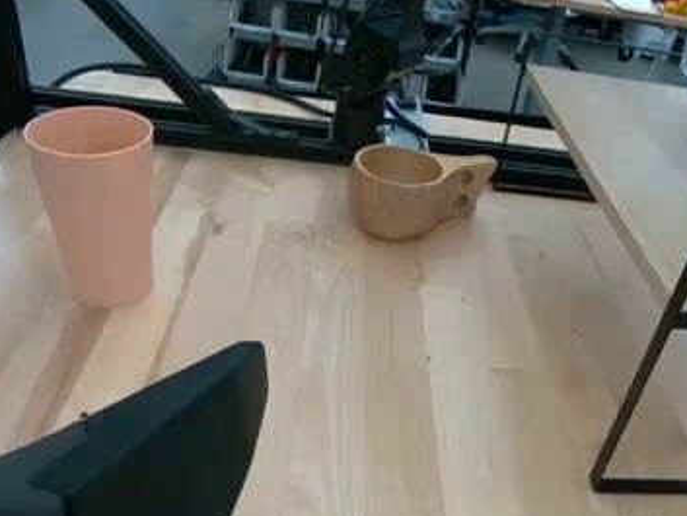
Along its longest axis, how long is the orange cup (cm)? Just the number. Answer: 14
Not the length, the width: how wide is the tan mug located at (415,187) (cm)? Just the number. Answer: 9
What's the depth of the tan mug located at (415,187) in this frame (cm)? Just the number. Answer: 57
